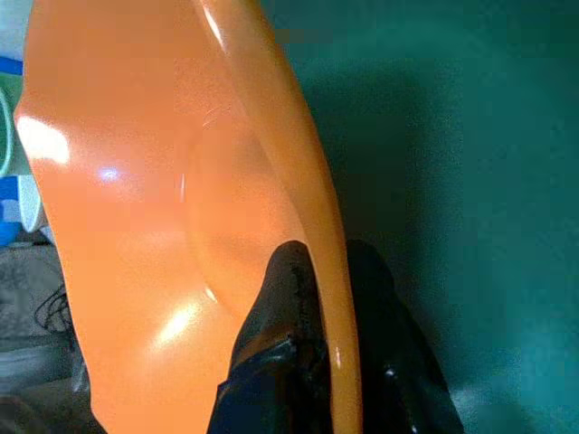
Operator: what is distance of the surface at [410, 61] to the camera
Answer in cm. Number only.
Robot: 10
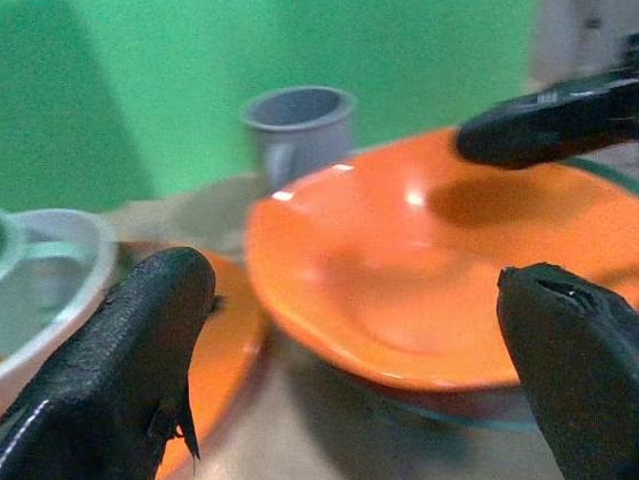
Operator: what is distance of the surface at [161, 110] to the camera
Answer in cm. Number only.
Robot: 39
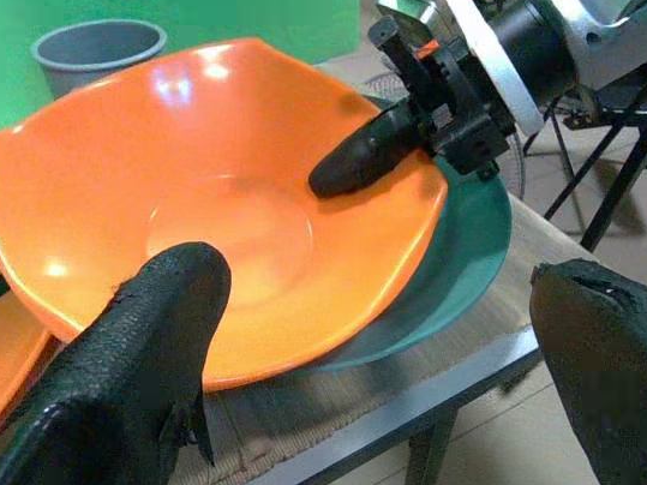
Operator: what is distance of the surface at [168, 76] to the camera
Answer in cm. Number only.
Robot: 28
